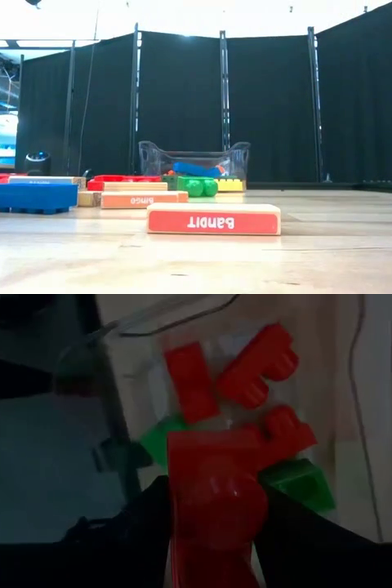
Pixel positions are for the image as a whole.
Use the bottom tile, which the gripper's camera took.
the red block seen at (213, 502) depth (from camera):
7.9 centimetres
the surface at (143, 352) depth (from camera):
24.5 centimetres
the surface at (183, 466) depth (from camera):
8.8 centimetres
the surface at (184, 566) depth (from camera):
9.0 centimetres
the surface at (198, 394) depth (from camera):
21.5 centimetres
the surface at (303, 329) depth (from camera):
22.9 centimetres
